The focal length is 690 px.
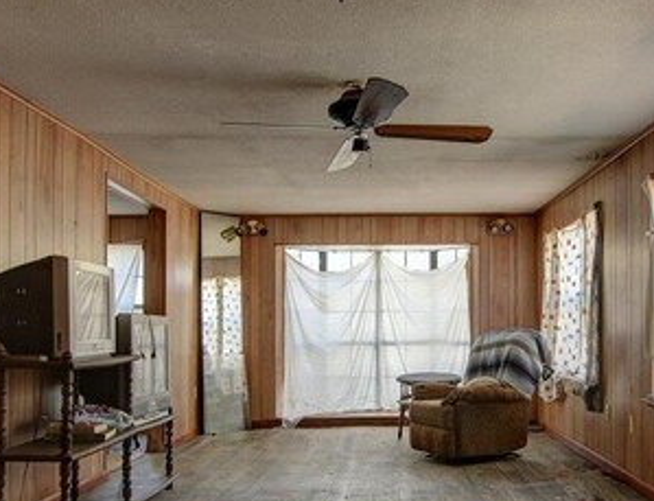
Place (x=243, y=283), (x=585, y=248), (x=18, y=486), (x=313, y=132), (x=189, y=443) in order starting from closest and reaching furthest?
(x=18, y=486), (x=313, y=132), (x=585, y=248), (x=189, y=443), (x=243, y=283)

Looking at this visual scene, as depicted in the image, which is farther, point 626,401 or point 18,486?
point 626,401

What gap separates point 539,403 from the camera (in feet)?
22.2

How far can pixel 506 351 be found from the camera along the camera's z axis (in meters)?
5.80

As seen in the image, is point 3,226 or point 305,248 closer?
point 3,226

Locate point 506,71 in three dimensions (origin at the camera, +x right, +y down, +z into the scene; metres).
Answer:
(0.85, -0.83, 3.27)

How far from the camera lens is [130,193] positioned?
5450mm

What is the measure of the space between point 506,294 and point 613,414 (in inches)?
106

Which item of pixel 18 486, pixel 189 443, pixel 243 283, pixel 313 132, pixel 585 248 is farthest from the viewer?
pixel 243 283

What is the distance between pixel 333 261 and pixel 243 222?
3.36 feet

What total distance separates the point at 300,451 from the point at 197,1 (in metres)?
4.05

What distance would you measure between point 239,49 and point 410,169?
2.46m

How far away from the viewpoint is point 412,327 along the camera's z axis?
288 inches

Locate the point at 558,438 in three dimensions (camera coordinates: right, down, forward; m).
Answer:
(2.13, 1.73, 5.97)

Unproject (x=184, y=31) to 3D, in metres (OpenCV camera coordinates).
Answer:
(-0.55, -0.85, 2.94)

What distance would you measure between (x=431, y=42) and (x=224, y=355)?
4775mm

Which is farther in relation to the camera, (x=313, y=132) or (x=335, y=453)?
(x=335, y=453)

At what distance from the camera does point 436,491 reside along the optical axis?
4277 millimetres

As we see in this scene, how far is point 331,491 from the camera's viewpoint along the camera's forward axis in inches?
171

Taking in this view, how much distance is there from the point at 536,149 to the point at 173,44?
8.60ft

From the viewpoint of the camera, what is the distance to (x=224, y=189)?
611 cm

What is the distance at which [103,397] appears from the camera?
13.9 ft

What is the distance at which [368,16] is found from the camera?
9.04 ft
